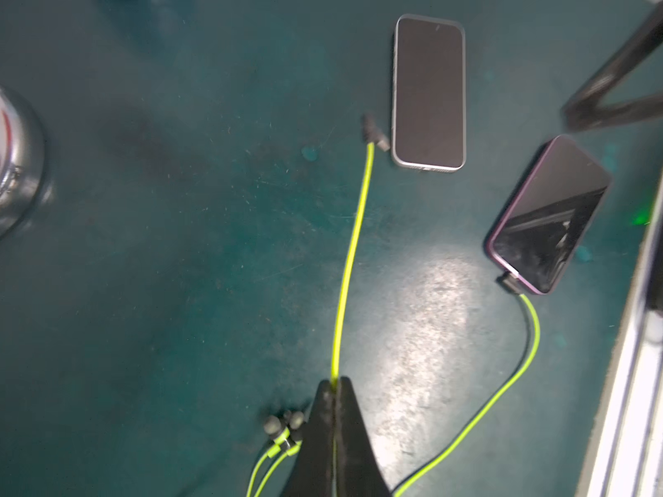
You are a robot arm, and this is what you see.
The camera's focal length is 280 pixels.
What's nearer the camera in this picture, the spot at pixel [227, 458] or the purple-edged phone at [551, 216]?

spot at pixel [227, 458]

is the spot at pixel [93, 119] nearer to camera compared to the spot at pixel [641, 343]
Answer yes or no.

Yes

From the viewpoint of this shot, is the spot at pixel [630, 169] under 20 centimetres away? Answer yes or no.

No

